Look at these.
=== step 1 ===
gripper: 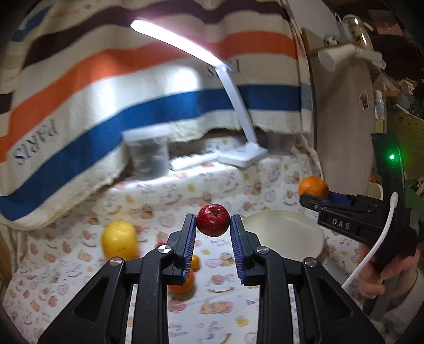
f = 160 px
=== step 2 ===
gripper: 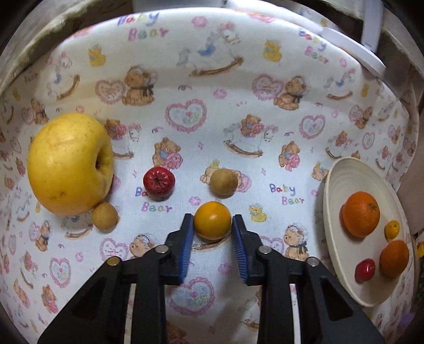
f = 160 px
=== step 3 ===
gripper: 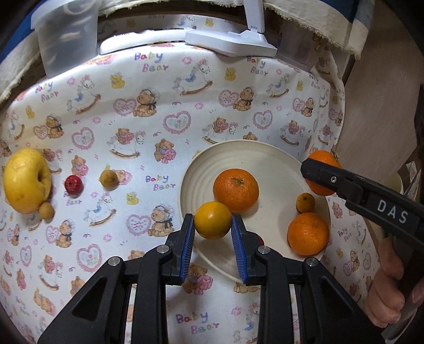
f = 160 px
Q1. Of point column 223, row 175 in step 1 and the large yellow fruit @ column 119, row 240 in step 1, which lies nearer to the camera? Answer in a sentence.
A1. Checking point column 223, row 175 in step 1 against the large yellow fruit @ column 119, row 240 in step 1, the one with less depth is the large yellow fruit @ column 119, row 240 in step 1.

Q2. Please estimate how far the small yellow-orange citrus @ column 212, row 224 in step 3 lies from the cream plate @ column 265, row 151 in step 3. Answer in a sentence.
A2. Between the small yellow-orange citrus @ column 212, row 224 in step 3 and the cream plate @ column 265, row 151 in step 3, the distance is 16.8 cm.

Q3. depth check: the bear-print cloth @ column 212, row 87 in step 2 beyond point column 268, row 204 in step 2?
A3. nope

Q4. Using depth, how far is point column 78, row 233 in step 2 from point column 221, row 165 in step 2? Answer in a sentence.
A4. The Euclidean distance from point column 78, row 233 in step 2 to point column 221, row 165 in step 2 measures 16.2 cm.

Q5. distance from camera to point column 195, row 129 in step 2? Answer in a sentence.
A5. Point column 195, row 129 in step 2 sits 14.4 cm from the camera.

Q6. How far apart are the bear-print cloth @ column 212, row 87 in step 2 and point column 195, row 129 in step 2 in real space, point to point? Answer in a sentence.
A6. Measured in 3D, the distance from the bear-print cloth @ column 212, row 87 in step 2 to point column 195, row 129 in step 2 is 4.2 cm.

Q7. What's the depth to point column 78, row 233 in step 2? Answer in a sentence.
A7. Point column 78, row 233 in step 2 is at a depth of 11.1 cm.

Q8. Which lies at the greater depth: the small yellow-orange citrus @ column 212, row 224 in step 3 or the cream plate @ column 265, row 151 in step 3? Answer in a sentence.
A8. Given the small yellow-orange citrus @ column 212, row 224 in step 3 and the cream plate @ column 265, row 151 in step 3, the farther one from the lens is the cream plate.

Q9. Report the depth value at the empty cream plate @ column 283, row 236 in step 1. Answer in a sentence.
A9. The depth at the empty cream plate @ column 283, row 236 in step 1 is 31.6 cm.

